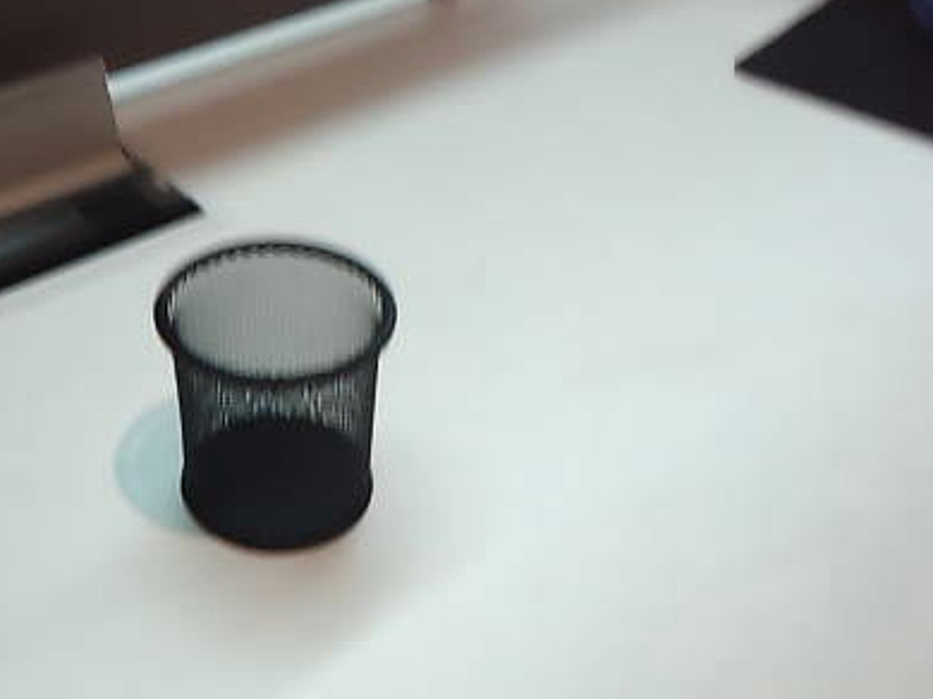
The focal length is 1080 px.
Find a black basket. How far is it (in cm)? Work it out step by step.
Position in the image: (276, 331)
Opposite edges: (275, 242), (275, 546)
Span in the image = 546 - 242 = 304 px
Physical span ~ 12.3 cm
Distance from the camera = focal length * physical span / span in the image = 1080 * 12.3 / 304 = 43.7 cm
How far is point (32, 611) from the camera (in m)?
0.426
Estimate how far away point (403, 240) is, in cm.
60.9
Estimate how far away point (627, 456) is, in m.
0.494
